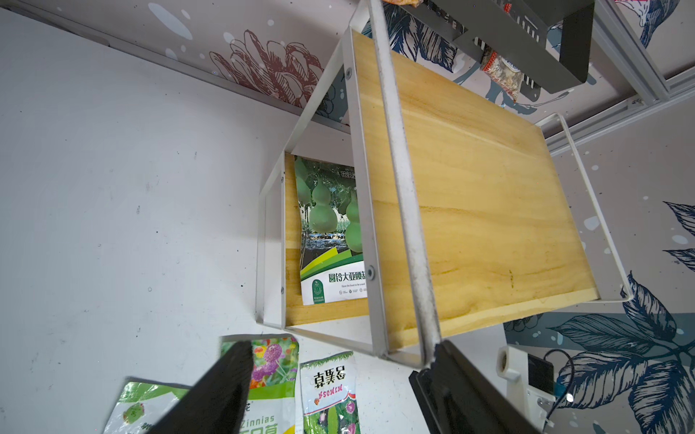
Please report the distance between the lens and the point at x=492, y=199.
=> 8.3 inches.
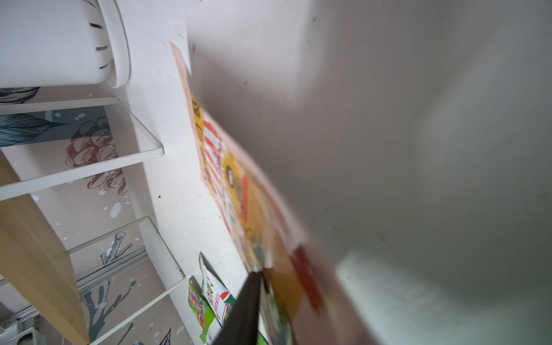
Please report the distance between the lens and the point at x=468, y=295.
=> 2.6 inches.
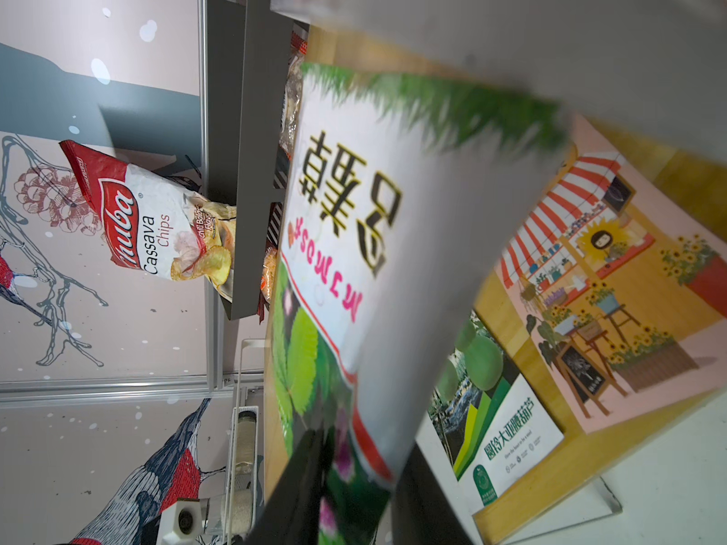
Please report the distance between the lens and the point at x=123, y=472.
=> 24.1 inches.
